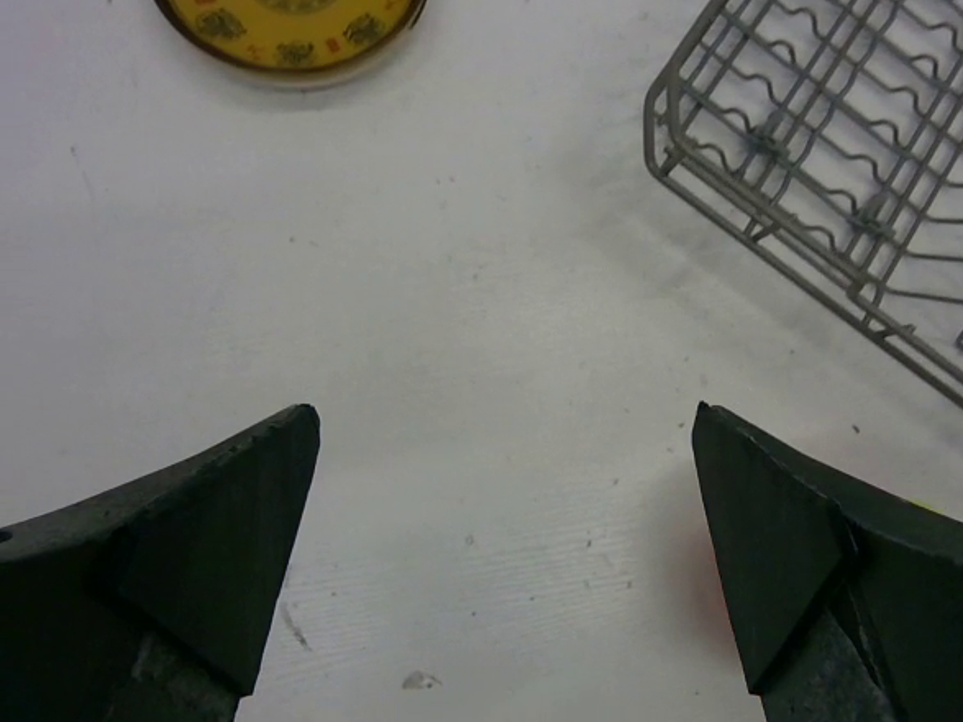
From the viewpoint of someone looking out from the camera, is the patterned plate at pixel (282, 10) on their left or right?
A) left
B) right
A) left
Swinging the camera right or left: which one points it more at the patterned plate at pixel (282, 10)?
A) left
B) right
A) left
